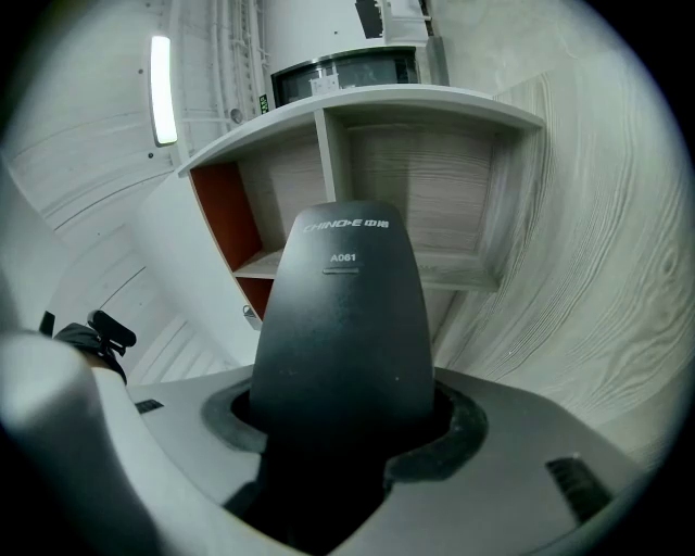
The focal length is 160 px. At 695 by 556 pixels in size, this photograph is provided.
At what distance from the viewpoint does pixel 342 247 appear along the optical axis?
0.344 ft

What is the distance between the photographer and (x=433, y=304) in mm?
435

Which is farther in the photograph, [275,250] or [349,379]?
[275,250]

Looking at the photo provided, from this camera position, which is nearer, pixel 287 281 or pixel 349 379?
pixel 349 379

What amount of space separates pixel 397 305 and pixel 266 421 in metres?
0.095

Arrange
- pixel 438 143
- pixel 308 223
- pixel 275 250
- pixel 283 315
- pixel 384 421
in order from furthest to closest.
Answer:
pixel 275 250 → pixel 438 143 → pixel 308 223 → pixel 283 315 → pixel 384 421

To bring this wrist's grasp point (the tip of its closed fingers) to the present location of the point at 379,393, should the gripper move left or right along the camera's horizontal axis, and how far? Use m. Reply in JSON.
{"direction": "right", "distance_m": 0.024}

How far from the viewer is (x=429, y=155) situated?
229 millimetres

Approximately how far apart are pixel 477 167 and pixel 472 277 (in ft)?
0.661

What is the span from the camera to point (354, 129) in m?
0.230

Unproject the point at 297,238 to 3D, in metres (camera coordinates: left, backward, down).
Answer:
(0.034, -0.113, -0.031)

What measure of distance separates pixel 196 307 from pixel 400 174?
1.421 meters

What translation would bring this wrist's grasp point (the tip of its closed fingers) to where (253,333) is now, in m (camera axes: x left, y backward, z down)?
(0.533, -0.773, 0.259)

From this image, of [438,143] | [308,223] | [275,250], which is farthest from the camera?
[275,250]

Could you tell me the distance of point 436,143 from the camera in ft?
0.700

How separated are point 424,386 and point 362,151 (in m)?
0.343

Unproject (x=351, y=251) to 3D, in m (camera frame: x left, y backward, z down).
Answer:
(-0.004, -0.103, -0.019)

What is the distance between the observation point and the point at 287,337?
0.281 ft

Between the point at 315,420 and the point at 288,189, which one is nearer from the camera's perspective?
the point at 315,420

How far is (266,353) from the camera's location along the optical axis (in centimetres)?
8.3

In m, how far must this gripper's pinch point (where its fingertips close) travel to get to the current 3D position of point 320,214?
0.105

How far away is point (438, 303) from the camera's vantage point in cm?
42.9

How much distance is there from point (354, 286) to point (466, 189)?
320 mm

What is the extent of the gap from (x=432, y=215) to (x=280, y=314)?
1.080 feet

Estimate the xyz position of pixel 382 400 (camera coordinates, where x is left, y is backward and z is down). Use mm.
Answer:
(-18, -67, 56)

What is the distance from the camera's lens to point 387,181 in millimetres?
278

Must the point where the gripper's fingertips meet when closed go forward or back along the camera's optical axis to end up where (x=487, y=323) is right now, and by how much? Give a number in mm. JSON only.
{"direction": "forward", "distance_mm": 132}
